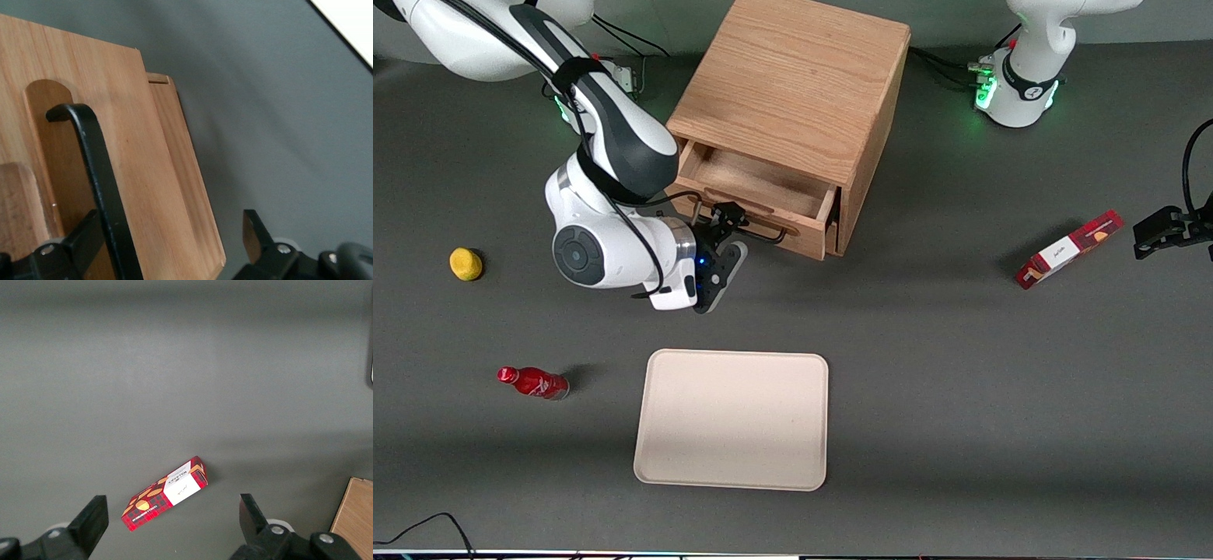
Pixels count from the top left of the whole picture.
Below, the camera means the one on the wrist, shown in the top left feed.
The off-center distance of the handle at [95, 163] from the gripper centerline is 39mm left.
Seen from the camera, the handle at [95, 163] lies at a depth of 129mm.
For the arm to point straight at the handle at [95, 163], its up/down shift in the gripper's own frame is 39mm up.
